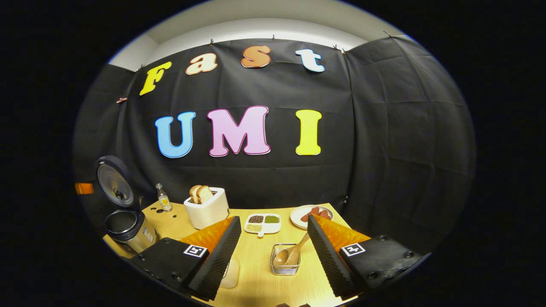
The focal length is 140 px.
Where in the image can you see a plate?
(297, 216)

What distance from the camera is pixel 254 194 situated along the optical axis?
2.644 feet

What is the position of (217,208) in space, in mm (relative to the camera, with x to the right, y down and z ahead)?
(-251, 257, 537)

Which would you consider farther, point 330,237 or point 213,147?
point 213,147

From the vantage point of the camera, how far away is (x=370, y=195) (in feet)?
2.386

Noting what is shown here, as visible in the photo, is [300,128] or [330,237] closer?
[330,237]

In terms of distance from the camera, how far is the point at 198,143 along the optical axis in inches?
27.99

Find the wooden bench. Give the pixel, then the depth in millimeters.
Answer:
(256, 259), 325 millimeters

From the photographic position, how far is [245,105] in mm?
730

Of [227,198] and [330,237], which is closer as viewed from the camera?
[330,237]

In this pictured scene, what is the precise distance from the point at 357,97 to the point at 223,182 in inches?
47.81

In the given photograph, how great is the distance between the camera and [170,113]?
0.634 metres

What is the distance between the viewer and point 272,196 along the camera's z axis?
2.712ft

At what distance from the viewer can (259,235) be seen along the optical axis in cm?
45.4

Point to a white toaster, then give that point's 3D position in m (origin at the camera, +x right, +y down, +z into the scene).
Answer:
(206, 209), at (-0.266, 0.233, 0.457)

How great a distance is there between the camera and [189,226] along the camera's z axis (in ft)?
1.542

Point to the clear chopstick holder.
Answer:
(285, 259)

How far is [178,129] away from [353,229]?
146.9 centimetres

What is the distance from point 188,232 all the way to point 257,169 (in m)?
0.548

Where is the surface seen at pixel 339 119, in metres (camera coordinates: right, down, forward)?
(0.474, -0.317, 0.872)

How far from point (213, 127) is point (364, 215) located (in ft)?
3.926
